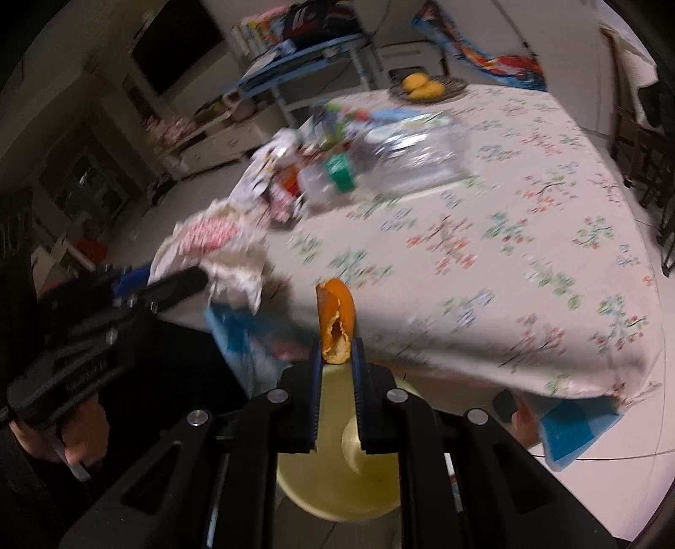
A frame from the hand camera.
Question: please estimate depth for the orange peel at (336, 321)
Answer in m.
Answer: 0.130 m

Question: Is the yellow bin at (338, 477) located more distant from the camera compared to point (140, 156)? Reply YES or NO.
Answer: NO

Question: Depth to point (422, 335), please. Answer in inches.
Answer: 6.0 in

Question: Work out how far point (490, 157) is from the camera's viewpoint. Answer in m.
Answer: 0.211 m

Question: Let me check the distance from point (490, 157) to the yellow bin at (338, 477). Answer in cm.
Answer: 51.3 cm

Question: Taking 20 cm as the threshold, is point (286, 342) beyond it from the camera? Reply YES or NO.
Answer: YES

